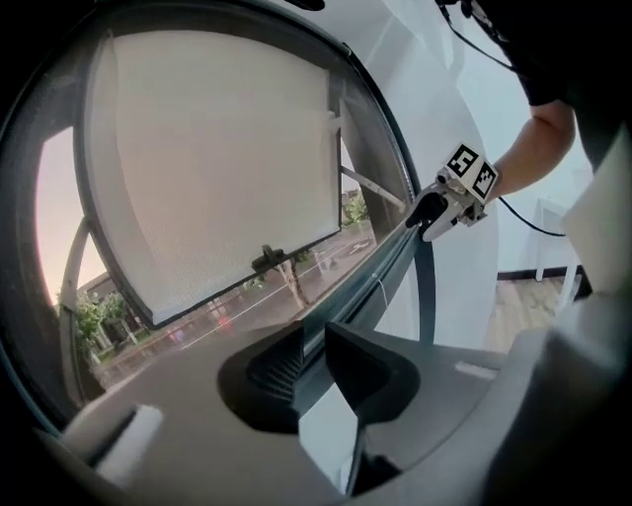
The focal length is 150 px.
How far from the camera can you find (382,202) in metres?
0.58

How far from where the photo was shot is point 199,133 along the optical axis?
24.8cm

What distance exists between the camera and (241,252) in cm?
43.0

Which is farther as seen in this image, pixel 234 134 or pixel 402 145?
pixel 402 145

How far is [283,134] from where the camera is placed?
408mm

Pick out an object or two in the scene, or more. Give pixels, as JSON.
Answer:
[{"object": "window screen", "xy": [208, 149]}, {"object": "dark window rail", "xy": [380, 278]}]

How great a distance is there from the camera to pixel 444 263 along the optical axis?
0.50m

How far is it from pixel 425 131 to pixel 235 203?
0.67 metres

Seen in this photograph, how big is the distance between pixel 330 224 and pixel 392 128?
477 millimetres

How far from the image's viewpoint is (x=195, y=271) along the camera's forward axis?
1.105ft

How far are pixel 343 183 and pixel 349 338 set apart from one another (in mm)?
685

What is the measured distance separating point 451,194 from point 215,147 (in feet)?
1.78

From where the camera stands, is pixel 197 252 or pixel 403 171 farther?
pixel 403 171

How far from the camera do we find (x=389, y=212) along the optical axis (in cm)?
57.7

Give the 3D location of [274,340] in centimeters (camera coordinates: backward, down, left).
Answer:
(-7.2, 4.8, 2.3)

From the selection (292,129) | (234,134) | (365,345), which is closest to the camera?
(365,345)

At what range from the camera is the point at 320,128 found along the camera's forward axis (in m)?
0.50

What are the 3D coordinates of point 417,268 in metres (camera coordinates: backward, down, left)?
(-0.578, 0.075, -0.439)
